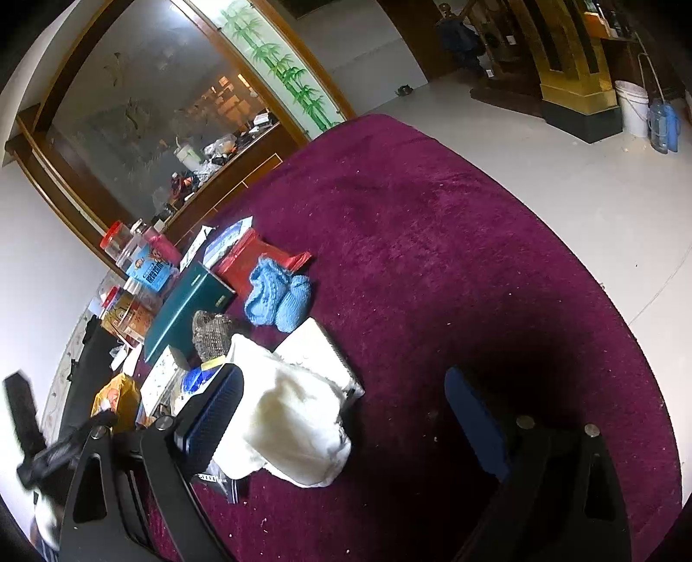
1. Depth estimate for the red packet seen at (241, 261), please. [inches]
12.2 inches.
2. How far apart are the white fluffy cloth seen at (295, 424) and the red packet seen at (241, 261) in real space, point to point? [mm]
240 millimeters.
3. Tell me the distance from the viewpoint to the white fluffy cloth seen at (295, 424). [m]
0.120 meters.
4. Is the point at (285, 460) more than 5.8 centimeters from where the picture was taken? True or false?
True.
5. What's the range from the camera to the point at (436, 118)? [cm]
211.0 centimeters.
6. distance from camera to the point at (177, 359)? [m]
0.226 meters.
